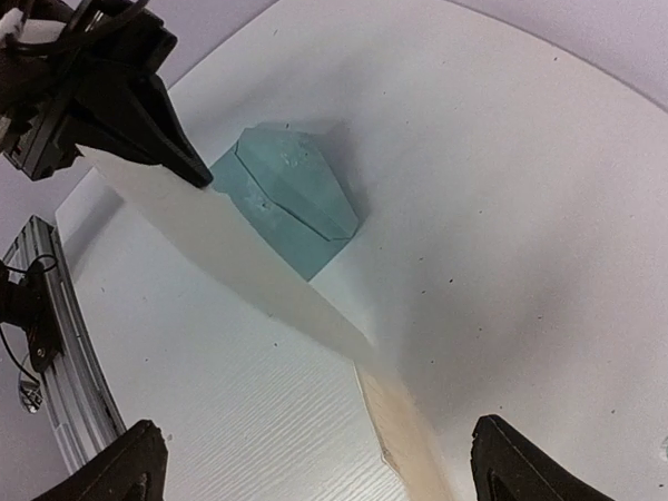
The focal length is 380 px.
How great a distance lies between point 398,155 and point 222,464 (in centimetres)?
36.3

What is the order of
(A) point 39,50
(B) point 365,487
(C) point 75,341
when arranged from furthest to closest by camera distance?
1. (C) point 75,341
2. (B) point 365,487
3. (A) point 39,50

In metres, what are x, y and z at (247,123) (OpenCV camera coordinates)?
(-0.116, -0.173, 0.490)

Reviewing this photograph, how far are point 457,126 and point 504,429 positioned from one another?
36.7 cm

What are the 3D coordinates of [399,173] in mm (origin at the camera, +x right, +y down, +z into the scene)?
(67, -80, 387)

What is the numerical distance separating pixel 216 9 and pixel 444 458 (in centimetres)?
71.6

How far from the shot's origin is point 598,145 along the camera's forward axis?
1.078ft

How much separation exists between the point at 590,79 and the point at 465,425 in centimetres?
40.8

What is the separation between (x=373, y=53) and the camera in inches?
18.58

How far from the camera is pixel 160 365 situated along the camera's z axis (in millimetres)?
385

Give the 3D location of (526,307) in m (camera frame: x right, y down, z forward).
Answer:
(0.165, 0.049, 0.298)

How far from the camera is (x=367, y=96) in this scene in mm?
443

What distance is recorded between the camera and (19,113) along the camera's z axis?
0.433 ft

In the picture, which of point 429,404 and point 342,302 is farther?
point 342,302

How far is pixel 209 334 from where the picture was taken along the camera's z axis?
38.1 cm

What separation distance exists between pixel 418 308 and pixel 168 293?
0.926 ft

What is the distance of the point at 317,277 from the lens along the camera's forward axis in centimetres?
36.9

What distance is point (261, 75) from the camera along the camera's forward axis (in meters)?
0.526

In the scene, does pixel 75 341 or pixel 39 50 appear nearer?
pixel 39 50

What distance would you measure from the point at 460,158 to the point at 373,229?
0.118 m

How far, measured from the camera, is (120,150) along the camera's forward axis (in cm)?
15.5

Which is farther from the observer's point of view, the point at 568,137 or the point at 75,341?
the point at 75,341

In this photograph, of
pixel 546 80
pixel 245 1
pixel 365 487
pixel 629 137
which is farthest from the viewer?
pixel 245 1
